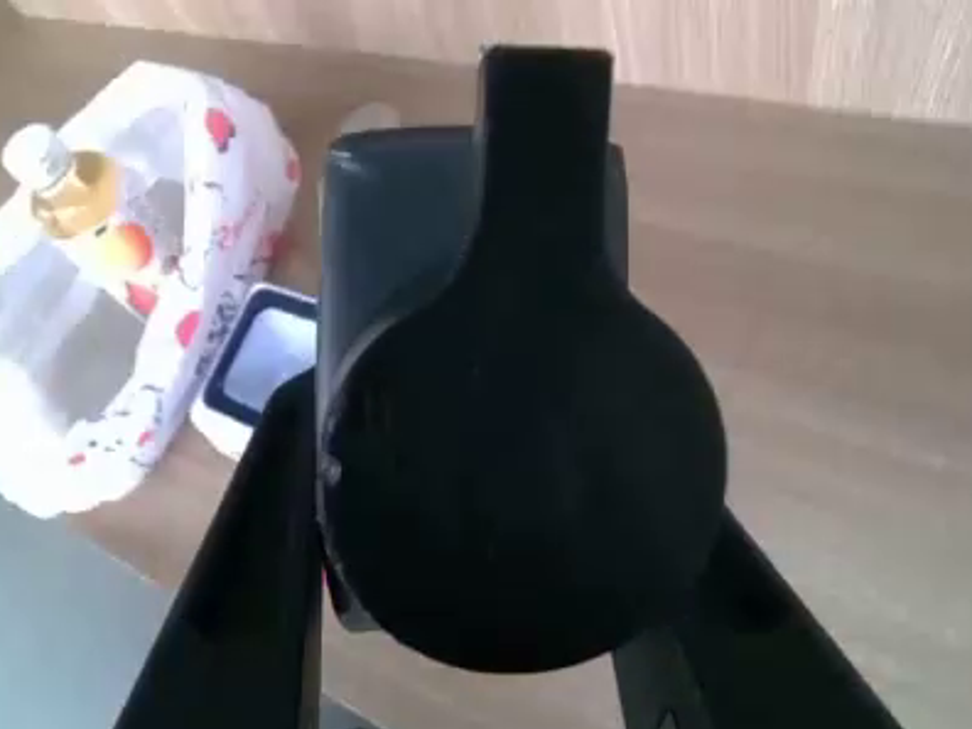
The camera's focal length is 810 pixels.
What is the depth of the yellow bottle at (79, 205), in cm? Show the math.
Real size ≈ 6.6 cm
Endpoints: (48, 235), (120, 168)
Size in the image = √((120 - 48)² + (235 - 168)²) = 98 px
Distance = focal length · real size / size in the image = 810 · 6.6 / 98 = 54.6 cm
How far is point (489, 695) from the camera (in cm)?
43.6
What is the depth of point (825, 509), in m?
0.415
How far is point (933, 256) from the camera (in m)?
0.452
